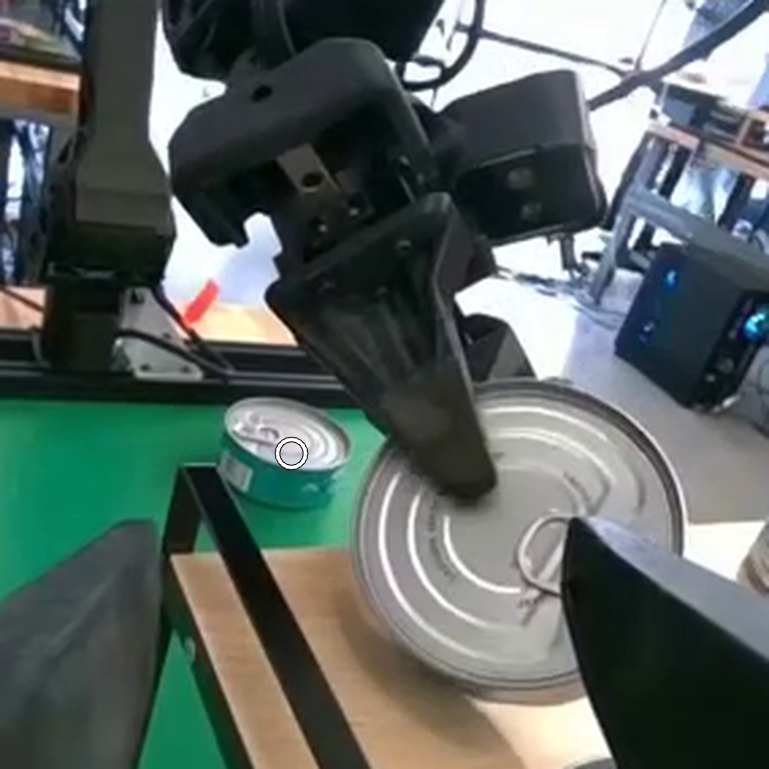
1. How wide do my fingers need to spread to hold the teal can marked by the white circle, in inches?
Approx. 3.1 inches
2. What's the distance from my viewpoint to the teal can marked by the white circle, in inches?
Approx. 22.1 inches
